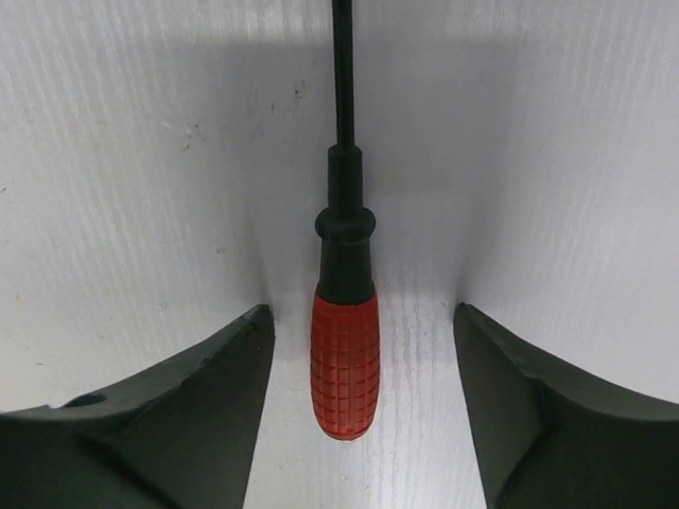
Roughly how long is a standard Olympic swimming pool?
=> 50 metres
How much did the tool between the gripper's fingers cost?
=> Can't tell from the photo
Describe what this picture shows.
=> A screwdriver-like tool with a red and black handle lies on a pale, marked surface between two dark gripper fingers.
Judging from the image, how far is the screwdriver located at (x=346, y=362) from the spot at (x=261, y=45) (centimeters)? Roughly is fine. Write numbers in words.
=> Nine centimetres
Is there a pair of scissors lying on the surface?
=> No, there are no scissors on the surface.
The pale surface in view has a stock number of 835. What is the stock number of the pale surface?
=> 835
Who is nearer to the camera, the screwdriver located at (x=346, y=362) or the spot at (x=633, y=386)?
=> The screwdriver located at (x=346, y=362)
